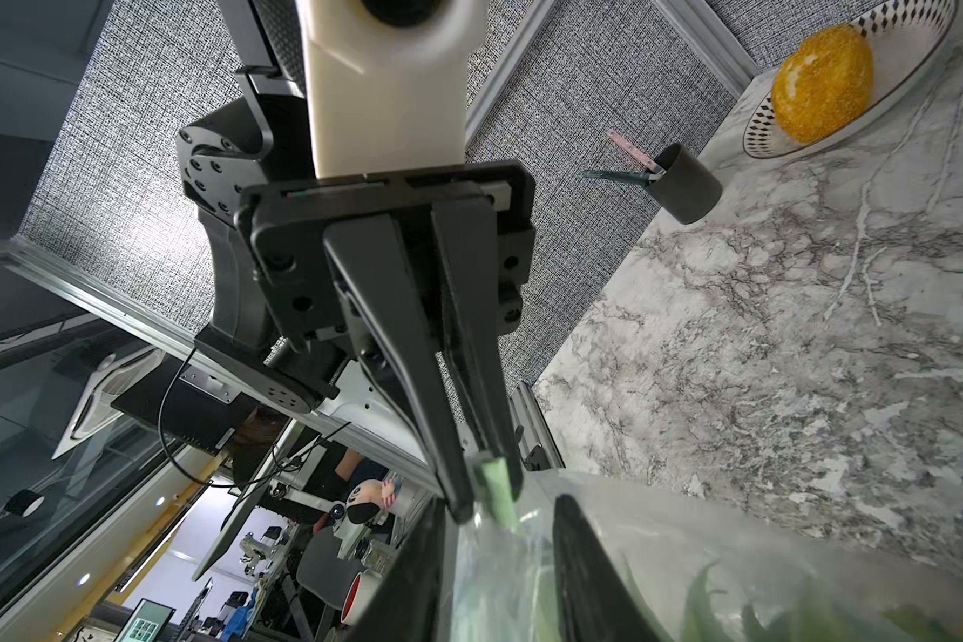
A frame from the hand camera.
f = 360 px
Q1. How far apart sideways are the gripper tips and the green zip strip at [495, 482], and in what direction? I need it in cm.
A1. 0.2 centimetres to the left

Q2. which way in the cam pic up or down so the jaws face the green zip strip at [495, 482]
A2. up

